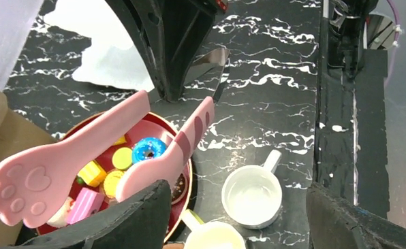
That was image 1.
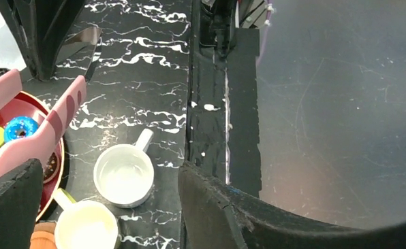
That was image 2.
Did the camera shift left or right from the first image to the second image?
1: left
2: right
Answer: 2
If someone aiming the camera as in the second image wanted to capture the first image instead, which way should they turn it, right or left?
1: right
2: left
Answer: 2
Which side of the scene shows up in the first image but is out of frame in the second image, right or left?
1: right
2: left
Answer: 2
